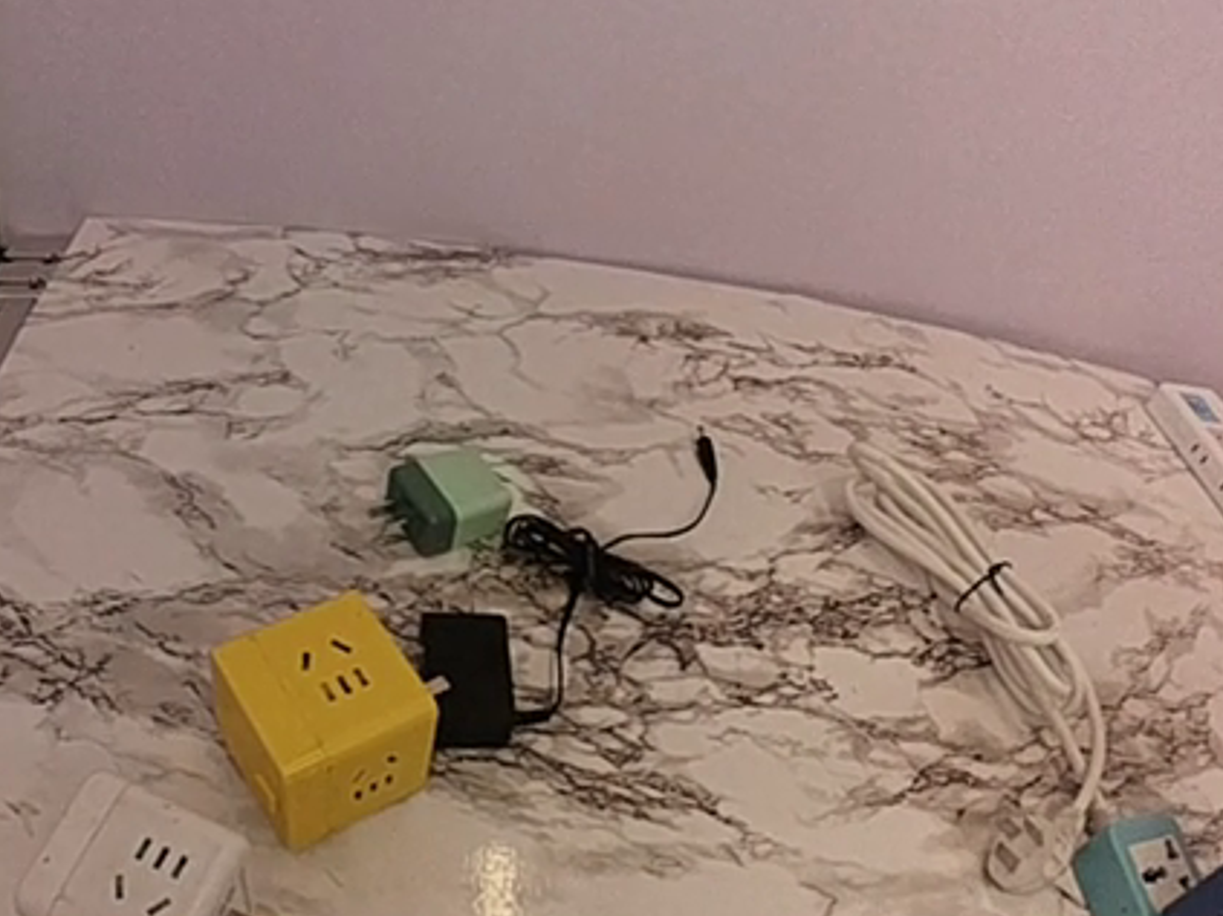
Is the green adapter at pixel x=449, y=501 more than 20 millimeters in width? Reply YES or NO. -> YES
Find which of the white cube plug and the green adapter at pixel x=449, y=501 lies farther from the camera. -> the green adapter
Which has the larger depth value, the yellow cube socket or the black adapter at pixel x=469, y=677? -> the black adapter
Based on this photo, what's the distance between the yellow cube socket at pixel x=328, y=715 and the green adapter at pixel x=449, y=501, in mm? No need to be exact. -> 143 millimeters
